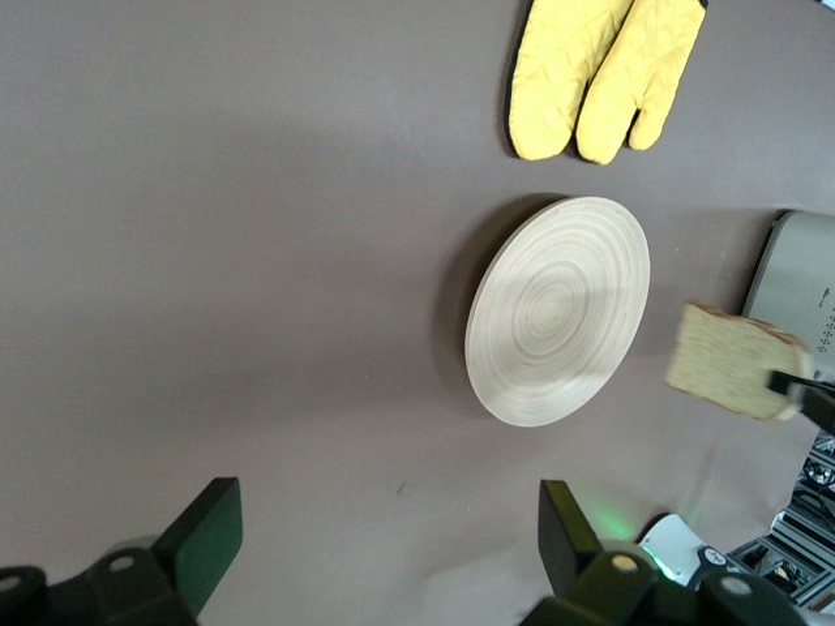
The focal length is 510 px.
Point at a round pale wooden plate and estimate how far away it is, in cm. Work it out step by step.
Position in the image: (561, 296)
Opposite edges: (502, 420), (612, 201)
Apparent size = sqrt((612 - 502)^2 + (420 - 201)^2) = 245 px
True size ≈ 29.5 cm
Depth = focal length * true size / apparent size = 510 * 29.5 / 245 = 61.4 cm
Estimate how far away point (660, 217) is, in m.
0.717
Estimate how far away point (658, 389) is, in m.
0.875
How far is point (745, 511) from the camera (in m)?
1.315
